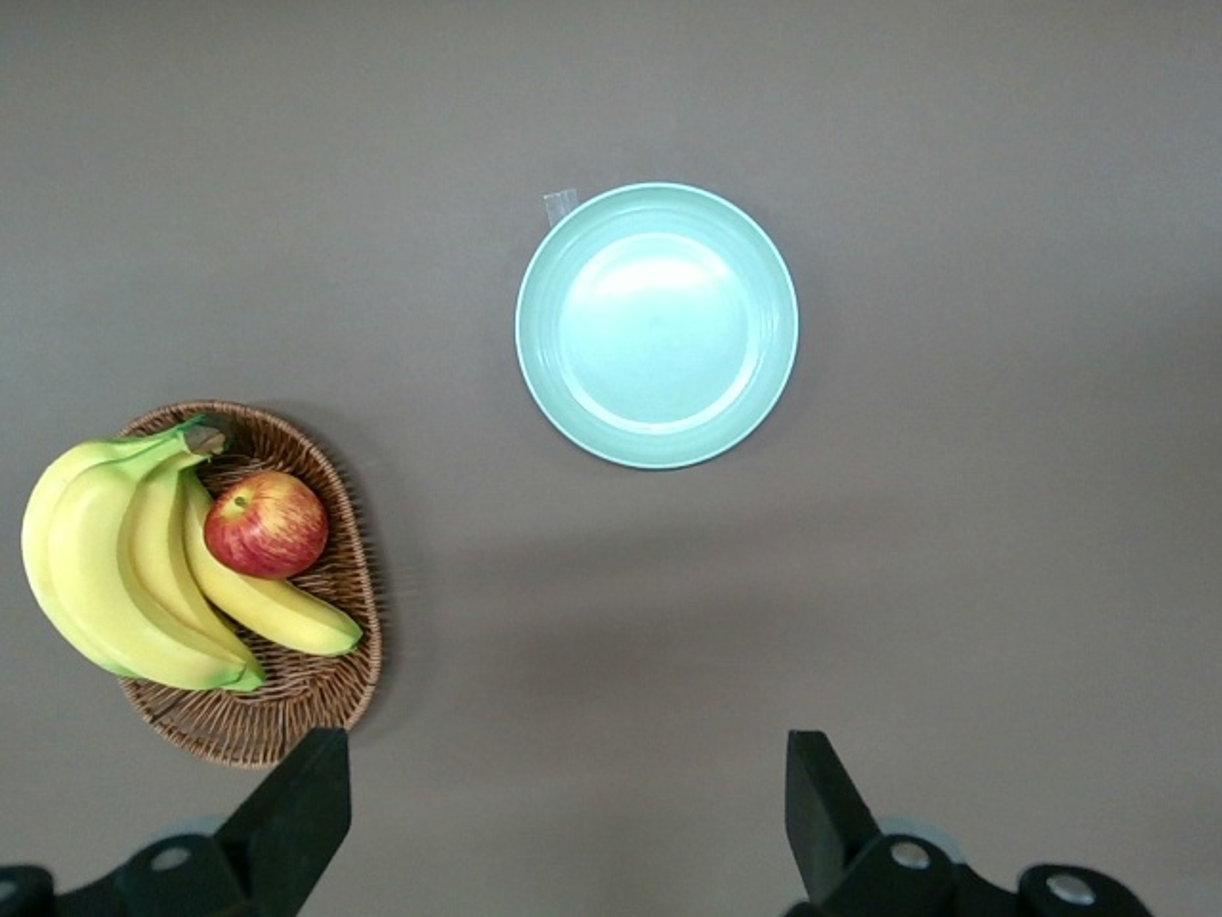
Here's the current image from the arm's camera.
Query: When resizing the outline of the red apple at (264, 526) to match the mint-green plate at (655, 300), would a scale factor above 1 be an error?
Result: No
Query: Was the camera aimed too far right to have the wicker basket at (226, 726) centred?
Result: Yes
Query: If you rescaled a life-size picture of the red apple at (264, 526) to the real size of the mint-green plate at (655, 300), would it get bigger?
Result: Yes
